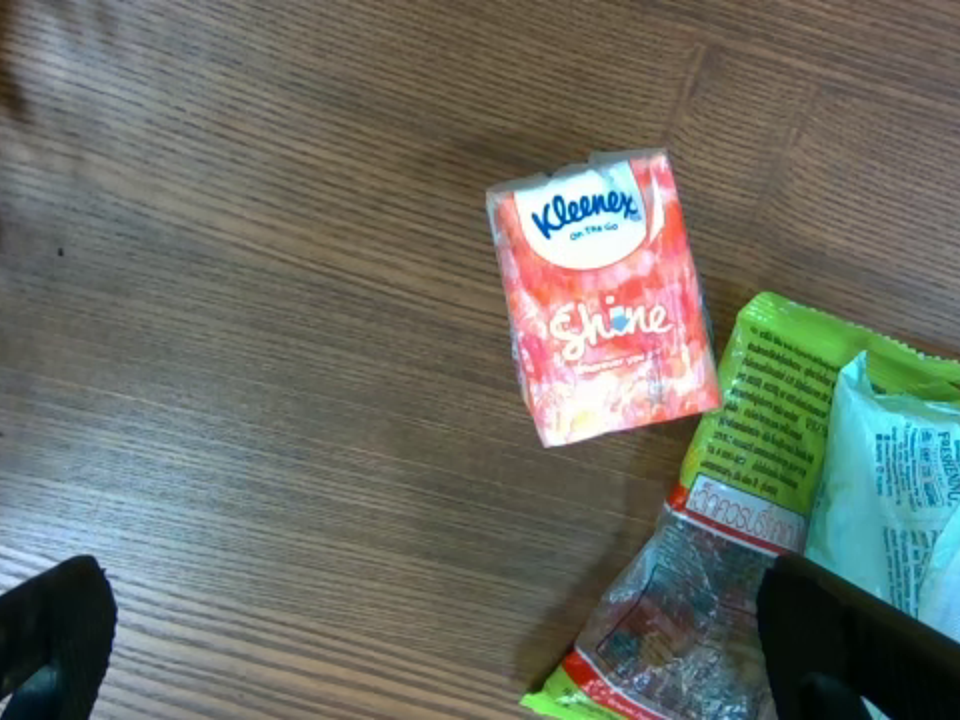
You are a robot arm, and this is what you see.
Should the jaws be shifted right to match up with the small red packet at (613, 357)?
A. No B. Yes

B

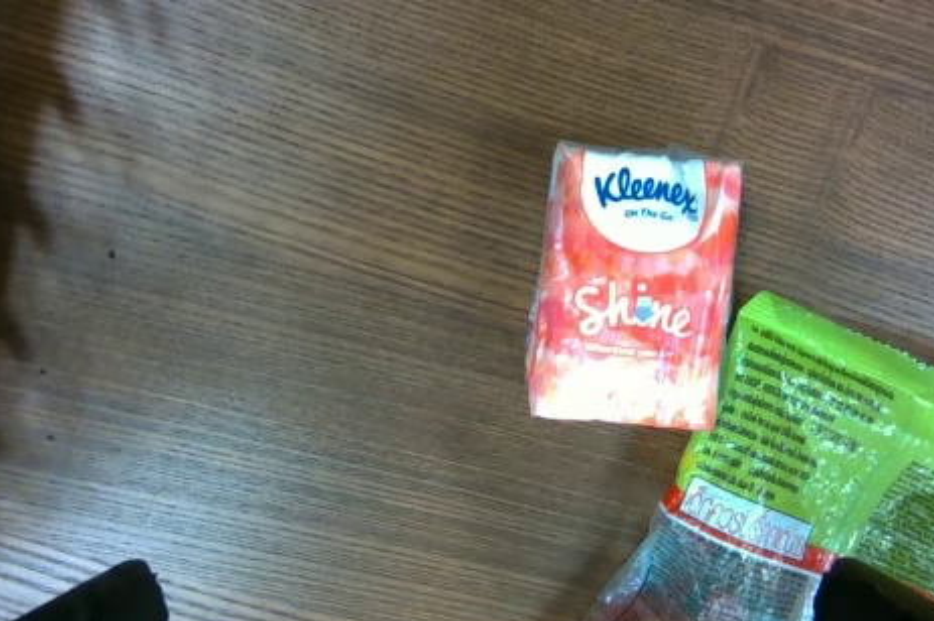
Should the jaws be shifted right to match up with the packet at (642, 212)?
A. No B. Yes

B

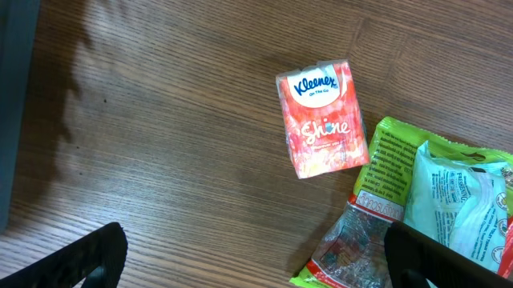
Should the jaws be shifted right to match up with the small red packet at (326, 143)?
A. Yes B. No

A

